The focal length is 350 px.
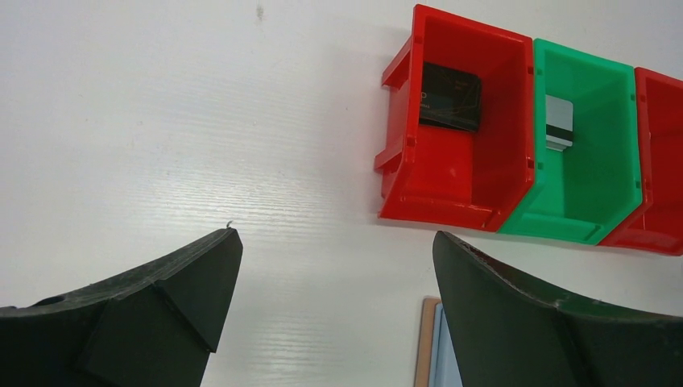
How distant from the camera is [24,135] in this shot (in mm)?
273

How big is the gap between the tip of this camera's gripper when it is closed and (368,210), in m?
0.187

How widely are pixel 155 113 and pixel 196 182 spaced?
6.9 centimetres

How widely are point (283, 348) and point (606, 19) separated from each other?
0.565 m

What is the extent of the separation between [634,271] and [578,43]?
288 millimetres

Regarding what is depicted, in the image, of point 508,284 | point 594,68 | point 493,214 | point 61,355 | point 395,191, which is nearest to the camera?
point 61,355

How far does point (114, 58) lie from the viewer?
0.298m

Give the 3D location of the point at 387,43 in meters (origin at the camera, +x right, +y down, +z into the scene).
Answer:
(0.043, -0.162, 0.368)

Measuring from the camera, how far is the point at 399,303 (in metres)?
0.330

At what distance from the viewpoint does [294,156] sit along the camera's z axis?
0.325 m

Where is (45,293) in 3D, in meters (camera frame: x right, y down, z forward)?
(-0.227, 0.072, 0.261)

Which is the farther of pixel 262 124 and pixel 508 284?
pixel 262 124

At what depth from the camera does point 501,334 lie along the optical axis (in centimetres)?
8.2

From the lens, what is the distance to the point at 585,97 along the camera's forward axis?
0.387 metres

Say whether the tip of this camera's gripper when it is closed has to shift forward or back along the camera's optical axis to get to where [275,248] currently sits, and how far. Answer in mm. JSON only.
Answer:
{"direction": "forward", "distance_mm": 159}

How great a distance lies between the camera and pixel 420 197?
12.00 inches

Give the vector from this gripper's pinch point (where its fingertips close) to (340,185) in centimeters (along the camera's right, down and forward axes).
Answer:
(-0.1, -2.8, 18.2)

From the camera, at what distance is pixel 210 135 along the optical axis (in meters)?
0.308

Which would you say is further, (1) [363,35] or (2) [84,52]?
(1) [363,35]

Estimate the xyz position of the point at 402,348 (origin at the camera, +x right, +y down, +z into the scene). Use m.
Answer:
(0.052, 0.141, 0.324)

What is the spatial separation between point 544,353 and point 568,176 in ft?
1.308

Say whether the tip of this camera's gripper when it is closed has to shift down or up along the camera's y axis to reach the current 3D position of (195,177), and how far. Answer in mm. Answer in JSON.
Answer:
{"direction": "up", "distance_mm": 34}

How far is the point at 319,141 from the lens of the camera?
0.333 m

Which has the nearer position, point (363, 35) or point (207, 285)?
point (207, 285)

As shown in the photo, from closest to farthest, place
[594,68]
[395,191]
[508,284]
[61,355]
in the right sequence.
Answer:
[61,355] → [508,284] → [395,191] → [594,68]

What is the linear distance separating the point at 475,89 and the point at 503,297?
329 millimetres

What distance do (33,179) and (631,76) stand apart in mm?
546
